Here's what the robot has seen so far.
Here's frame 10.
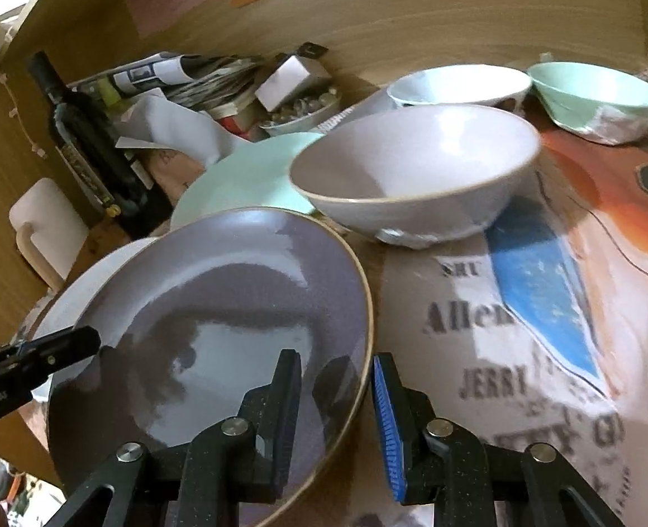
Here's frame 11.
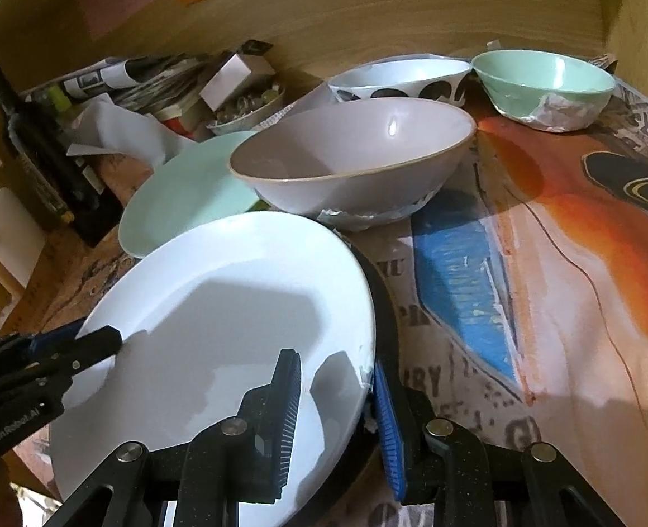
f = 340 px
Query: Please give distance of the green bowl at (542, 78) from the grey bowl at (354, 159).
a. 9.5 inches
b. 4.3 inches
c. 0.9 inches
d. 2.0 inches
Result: a
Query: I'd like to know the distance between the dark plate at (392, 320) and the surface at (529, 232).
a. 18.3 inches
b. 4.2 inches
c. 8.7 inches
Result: b
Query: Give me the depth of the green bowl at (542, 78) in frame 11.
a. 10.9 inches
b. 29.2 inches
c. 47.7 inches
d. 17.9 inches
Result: a
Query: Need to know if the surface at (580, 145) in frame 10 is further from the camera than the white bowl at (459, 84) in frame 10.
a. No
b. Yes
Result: a
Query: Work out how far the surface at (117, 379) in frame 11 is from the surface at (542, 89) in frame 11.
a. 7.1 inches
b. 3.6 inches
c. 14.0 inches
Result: c
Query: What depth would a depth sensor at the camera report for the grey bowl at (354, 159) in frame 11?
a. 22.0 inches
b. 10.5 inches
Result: b
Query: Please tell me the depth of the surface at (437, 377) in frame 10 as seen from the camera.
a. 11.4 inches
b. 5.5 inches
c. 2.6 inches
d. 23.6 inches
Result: b
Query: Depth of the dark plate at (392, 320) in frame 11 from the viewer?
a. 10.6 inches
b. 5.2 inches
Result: b
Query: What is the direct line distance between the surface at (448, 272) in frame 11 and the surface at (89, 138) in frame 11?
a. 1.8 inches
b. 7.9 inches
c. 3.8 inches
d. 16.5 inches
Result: d
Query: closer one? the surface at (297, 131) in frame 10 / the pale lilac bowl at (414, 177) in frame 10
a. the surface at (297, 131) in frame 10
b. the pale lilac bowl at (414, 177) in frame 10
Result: b
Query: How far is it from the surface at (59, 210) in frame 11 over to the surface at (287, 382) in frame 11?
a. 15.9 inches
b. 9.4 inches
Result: a
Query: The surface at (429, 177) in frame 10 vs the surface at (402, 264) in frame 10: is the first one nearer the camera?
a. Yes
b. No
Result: b
